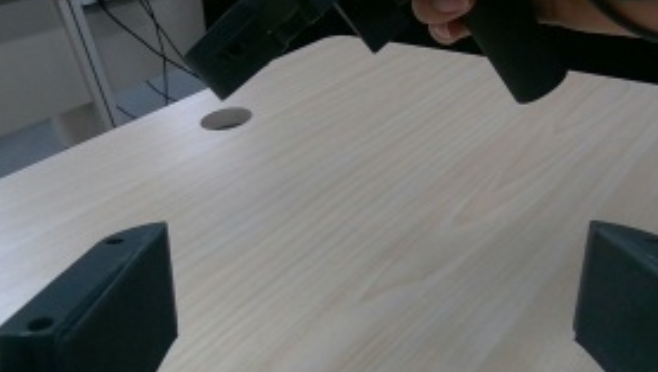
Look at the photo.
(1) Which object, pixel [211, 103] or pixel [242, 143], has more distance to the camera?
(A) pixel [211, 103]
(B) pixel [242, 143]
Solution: A
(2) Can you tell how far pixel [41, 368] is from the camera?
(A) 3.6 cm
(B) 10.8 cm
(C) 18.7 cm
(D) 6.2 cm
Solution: D
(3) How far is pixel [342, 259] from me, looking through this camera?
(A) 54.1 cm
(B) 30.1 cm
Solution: B
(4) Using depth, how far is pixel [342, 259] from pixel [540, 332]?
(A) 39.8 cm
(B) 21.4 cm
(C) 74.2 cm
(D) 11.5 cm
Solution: D
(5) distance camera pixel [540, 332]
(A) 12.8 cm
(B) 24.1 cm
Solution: B
